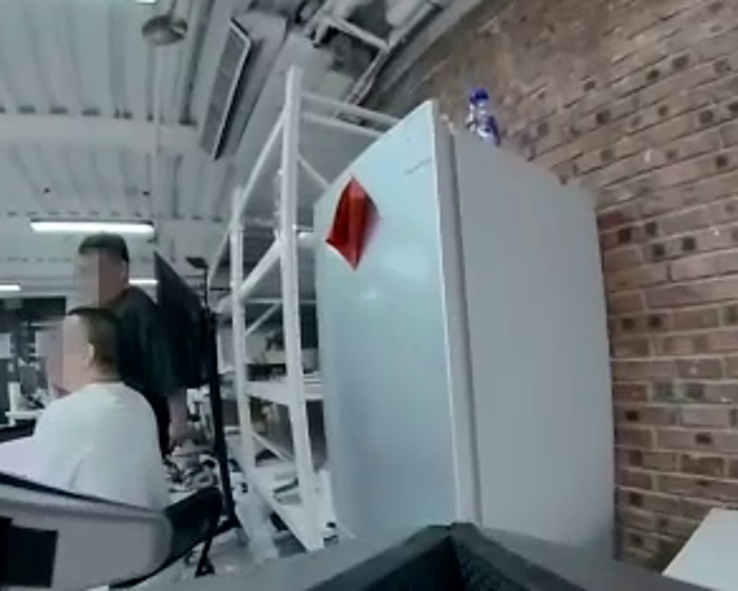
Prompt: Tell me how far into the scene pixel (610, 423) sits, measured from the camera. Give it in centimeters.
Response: about 76.3 cm

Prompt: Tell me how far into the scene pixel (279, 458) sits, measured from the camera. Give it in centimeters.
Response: about 182.0 cm

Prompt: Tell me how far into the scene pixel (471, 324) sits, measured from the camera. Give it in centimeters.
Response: about 56.4 cm

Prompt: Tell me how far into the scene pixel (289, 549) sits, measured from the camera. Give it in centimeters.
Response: about 127.3 cm

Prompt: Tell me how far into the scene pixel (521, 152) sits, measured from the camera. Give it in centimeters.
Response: about 114.5 cm

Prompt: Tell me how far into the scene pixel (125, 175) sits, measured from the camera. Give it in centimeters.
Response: about 335.1 cm

